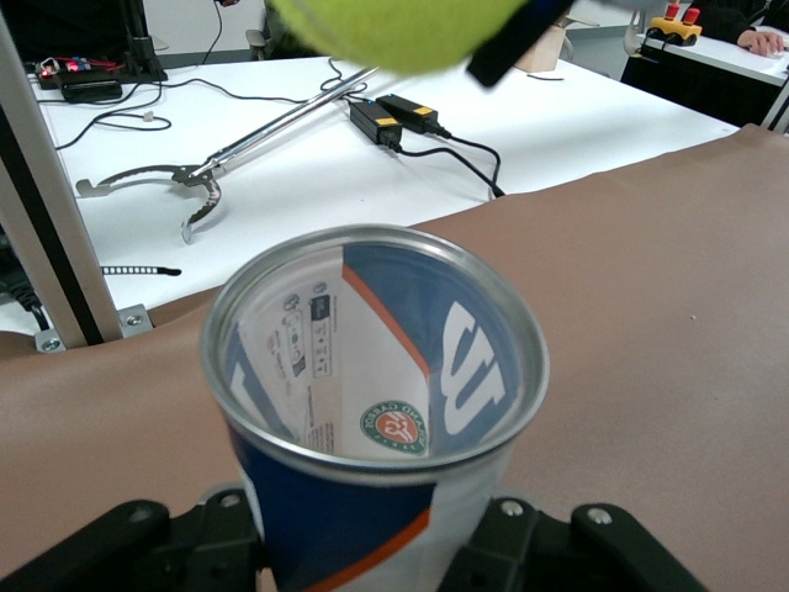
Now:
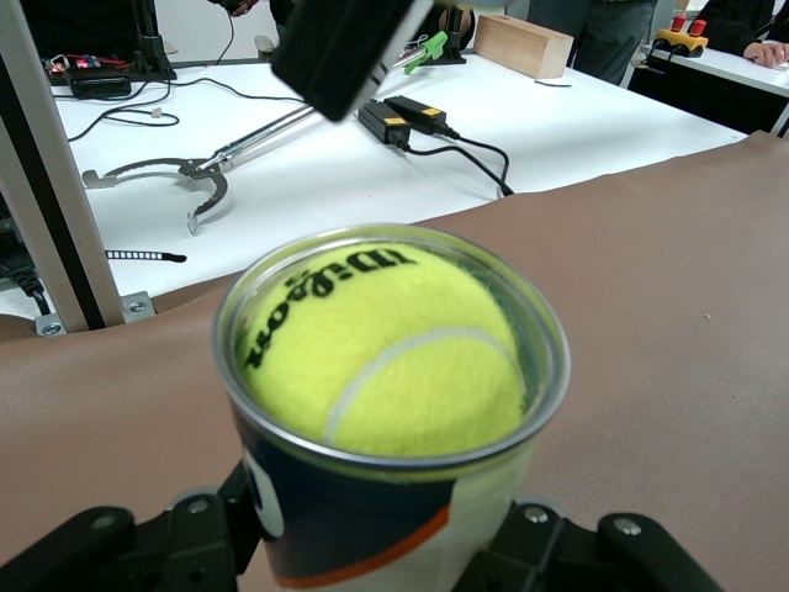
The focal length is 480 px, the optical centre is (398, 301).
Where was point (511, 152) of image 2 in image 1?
[502, 151]
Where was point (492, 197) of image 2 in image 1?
[483, 199]
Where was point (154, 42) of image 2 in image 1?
[144, 43]
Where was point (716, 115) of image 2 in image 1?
[709, 107]
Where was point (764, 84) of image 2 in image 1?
[758, 73]
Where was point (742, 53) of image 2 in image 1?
[736, 41]
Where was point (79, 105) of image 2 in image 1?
[70, 110]
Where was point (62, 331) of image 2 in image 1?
[61, 346]
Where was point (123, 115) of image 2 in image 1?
[115, 119]
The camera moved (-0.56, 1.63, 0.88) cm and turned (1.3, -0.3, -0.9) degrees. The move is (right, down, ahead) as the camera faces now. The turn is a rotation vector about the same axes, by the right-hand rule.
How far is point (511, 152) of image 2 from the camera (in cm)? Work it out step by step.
Same point in image 1: (502, 151)
Lens distortion: small
With the camera's turn undone = (502, 151) rotated by (-1.3, 0.3, 0.9) degrees = (506, 164)
Disparity in y = 164 - 152 = 12 px
Pixels from centre = 164 - 301 = -137 px
Depth = (focal length * move down - pixels from centre * move ahead) / disparity = (480 * 1.63 - (-137) * 0.88) / 12 = (782.4 - (-120.56)) / 12 = 902.96 / 12 = 75.2 cm
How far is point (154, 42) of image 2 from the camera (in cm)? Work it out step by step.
Same point in image 1: (144, 43)
Lens distortion: small
With the camera's turn undone = (144, 43) rotated by (-1.3, 0.3, 0.9) degrees = (154, 54)
Disparity in y = 54 - 42 = 12 px
Pixels from centre = 54 - 301 = -247 px
Depth = (focal length * move down - pixels from centre * move ahead) / disparity = (480 * 1.63 - (-247) * 0.88) / 12 = (782.4 - (-217.36)) / 12 = 999.76 / 12 = 83.3 cm
